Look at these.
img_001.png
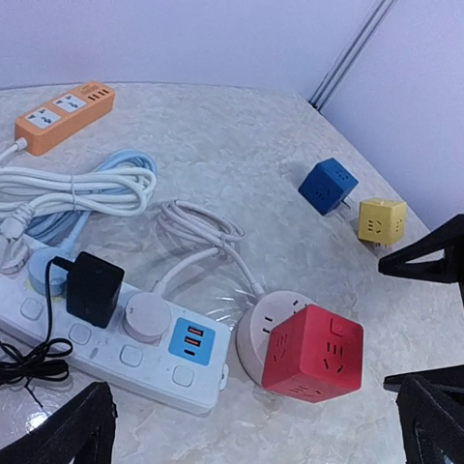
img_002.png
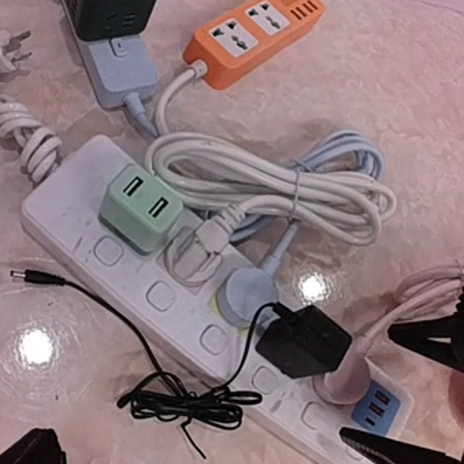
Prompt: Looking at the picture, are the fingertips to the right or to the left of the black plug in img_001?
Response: Right.

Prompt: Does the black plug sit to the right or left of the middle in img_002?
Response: Right.

